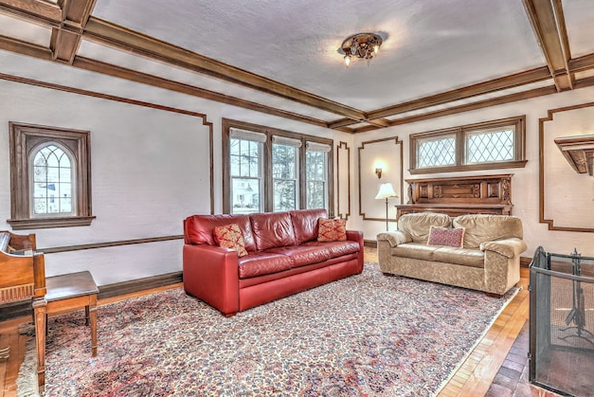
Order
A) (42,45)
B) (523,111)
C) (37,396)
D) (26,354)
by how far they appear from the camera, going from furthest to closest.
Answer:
(523,111) > (42,45) > (26,354) > (37,396)

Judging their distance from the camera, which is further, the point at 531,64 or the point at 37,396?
the point at 531,64

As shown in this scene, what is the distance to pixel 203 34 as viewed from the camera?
2760 mm

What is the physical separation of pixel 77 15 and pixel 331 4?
75.5 inches

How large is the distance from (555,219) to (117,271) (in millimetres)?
5850

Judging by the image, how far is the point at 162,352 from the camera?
2.24m

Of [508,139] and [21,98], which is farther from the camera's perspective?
[508,139]

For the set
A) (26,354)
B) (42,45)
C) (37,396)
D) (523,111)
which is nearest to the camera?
(37,396)

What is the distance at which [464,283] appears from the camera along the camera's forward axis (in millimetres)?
3500

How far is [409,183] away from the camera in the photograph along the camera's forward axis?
5.63 m

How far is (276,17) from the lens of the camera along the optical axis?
2503 millimetres

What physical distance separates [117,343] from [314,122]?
4715mm

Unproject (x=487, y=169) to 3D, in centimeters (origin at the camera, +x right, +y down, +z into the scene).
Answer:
(307, -47, 484)

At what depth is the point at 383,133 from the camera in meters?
6.21

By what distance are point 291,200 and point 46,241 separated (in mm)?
3647

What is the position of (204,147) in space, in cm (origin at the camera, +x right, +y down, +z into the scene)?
(-136, -75, 442)

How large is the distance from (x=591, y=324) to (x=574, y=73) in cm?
335

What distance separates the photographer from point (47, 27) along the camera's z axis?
2420mm

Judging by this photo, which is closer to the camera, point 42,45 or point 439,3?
point 439,3

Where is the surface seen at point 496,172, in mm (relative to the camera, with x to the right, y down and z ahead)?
(3159, -404, 4742)

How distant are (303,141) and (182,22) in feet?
11.5

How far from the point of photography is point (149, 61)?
3.16m

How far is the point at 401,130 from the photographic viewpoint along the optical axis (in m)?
5.92
